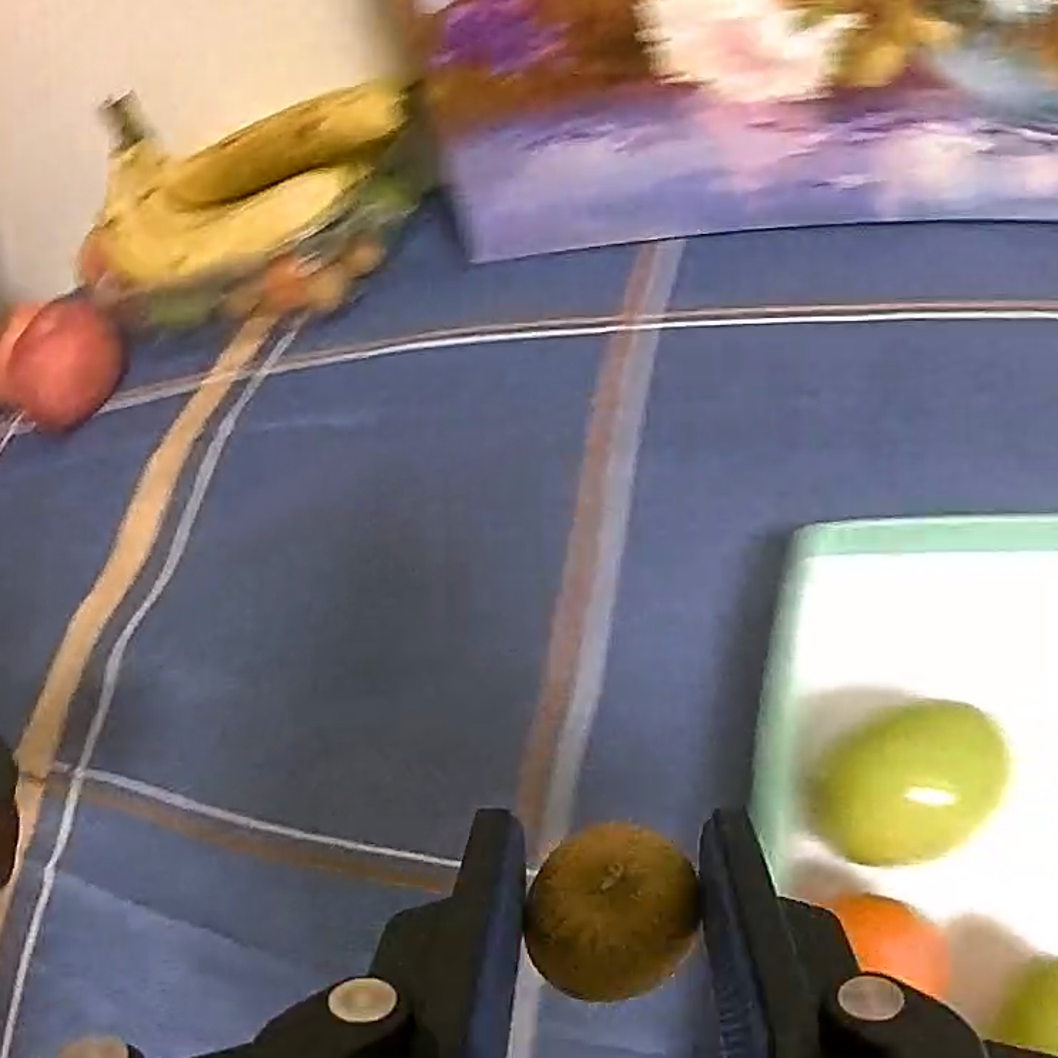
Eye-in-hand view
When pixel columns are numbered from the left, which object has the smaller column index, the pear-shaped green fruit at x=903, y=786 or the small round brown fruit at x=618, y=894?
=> The small round brown fruit.
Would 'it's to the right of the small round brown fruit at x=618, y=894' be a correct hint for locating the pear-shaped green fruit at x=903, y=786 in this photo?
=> Yes.
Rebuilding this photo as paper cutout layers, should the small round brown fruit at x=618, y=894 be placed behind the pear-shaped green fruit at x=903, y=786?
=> No.
